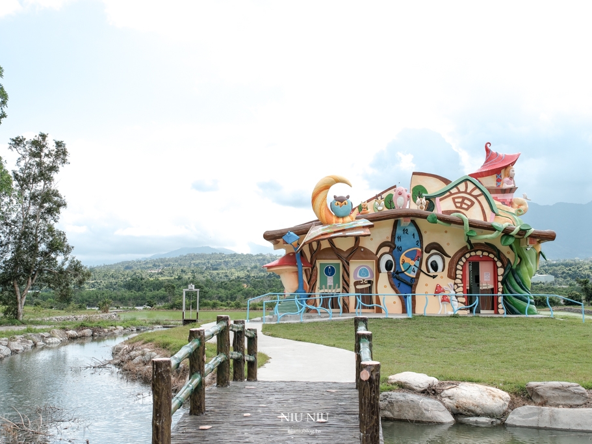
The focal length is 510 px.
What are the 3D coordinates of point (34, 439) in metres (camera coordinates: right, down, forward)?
(-3.95, 3.29, 7.71)

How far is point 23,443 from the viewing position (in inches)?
294

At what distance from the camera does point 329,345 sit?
476 inches

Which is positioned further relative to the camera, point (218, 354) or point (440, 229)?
point (440, 229)

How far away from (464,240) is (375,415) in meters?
15.2

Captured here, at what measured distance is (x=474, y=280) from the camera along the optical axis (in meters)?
18.7

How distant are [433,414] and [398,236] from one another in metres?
11.1

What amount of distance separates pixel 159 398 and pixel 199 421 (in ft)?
4.55

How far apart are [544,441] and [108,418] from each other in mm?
7064

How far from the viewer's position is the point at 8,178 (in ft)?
59.3

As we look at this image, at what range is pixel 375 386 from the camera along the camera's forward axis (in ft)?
13.5

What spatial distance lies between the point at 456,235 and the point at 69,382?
13.3m

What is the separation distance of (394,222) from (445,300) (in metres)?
3.28

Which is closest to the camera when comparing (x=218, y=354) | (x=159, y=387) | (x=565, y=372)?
(x=159, y=387)

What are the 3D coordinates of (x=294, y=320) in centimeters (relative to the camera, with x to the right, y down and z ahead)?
(-6, 327, 1685)

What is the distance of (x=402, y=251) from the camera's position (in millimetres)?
18154

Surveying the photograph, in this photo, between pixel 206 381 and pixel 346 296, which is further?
pixel 346 296

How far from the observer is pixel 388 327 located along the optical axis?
14.4 metres

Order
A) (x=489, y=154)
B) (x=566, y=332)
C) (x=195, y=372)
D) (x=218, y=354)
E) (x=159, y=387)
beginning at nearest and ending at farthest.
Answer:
(x=159, y=387) < (x=195, y=372) < (x=218, y=354) < (x=566, y=332) < (x=489, y=154)

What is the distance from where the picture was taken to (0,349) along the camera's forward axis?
1625cm

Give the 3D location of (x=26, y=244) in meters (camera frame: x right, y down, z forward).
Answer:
(-12.69, 1.04, 24.01)

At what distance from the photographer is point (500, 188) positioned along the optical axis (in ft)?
67.9

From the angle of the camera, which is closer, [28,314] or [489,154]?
[489,154]
